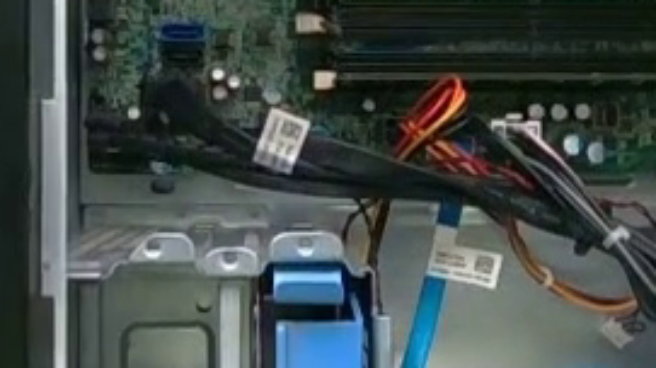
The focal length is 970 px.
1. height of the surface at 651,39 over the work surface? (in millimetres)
It's 22 mm up.
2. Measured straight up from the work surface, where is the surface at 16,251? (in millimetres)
It's 173 mm up.
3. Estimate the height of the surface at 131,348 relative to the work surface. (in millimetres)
Its height is 0 mm.
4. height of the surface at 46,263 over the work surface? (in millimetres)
Its height is 166 mm.
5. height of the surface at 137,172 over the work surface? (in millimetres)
It's 15 mm up.
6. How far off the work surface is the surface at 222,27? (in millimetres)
Its height is 15 mm.
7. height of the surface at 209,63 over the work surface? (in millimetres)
Its height is 17 mm.
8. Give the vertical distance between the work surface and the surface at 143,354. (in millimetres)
Its height is 0 mm.
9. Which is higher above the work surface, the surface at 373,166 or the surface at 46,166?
It's the surface at 46,166.
